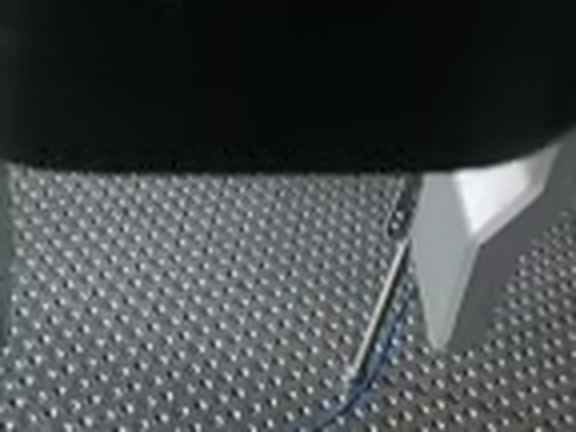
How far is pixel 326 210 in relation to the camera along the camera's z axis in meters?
0.919

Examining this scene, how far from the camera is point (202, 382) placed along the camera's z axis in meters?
0.715

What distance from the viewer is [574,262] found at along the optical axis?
3.090 feet

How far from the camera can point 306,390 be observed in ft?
2.405

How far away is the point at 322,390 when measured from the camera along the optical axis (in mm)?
737

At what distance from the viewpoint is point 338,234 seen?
2.932ft
